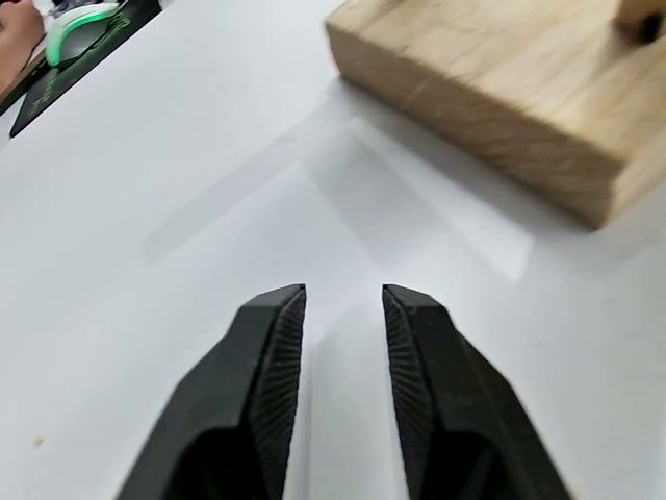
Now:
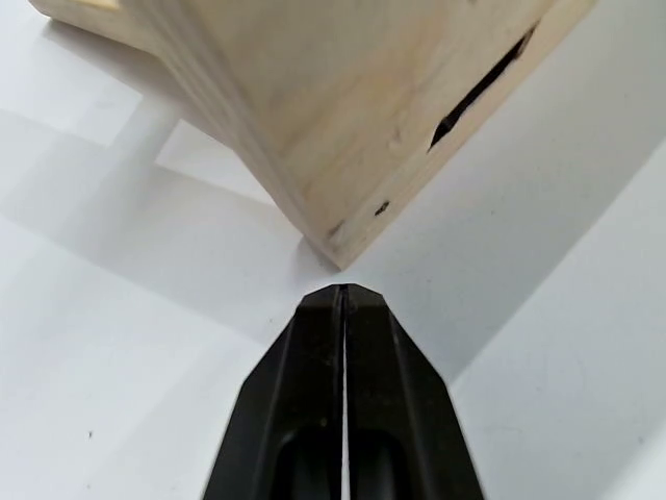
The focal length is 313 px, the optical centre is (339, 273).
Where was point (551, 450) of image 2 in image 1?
out of view
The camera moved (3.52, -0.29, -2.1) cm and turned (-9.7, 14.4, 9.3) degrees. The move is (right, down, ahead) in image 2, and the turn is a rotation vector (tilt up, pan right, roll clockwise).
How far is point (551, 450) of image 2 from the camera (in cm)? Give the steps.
In image 1: out of view, so can't triangulate
Depth by eye: about 8.1 cm
